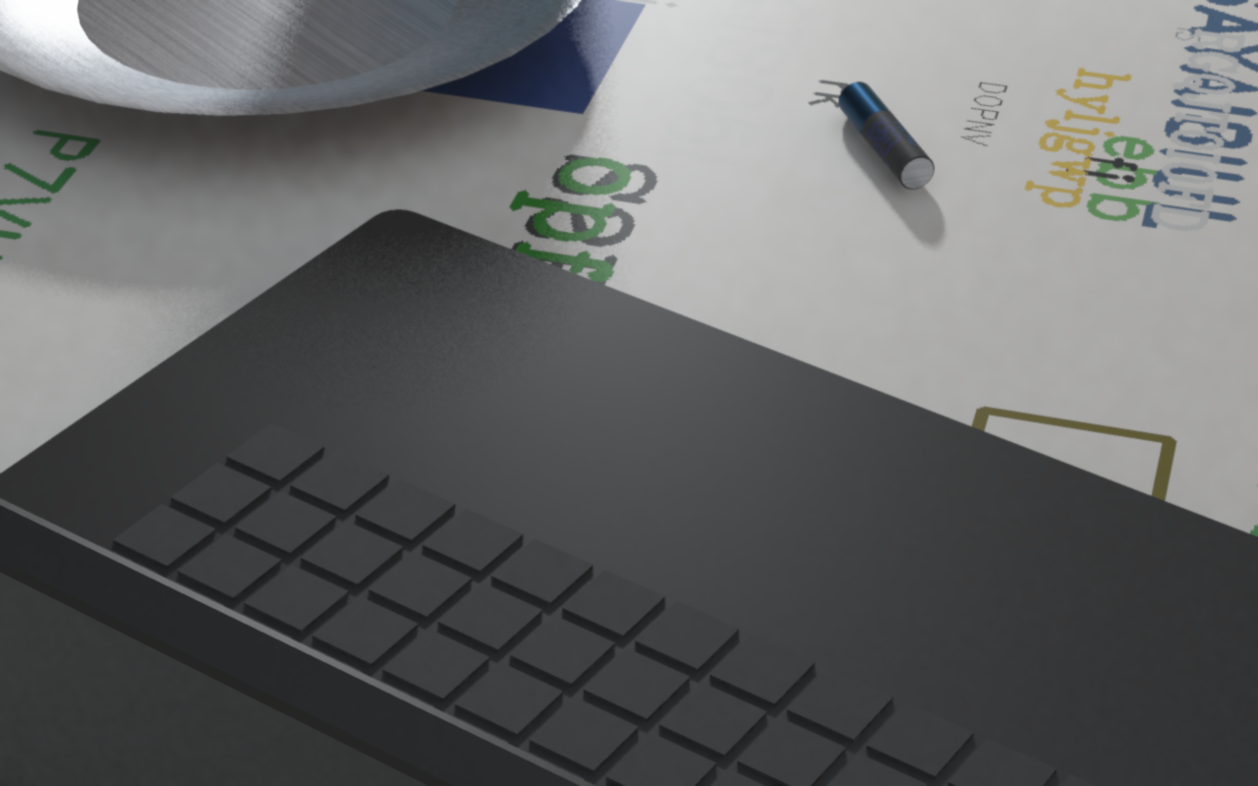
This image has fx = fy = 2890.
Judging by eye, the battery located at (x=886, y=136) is 0.795 m from the camera.
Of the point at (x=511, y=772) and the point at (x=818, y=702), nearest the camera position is the point at (x=511, y=772).
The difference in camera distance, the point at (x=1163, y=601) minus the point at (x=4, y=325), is -0.105 m.
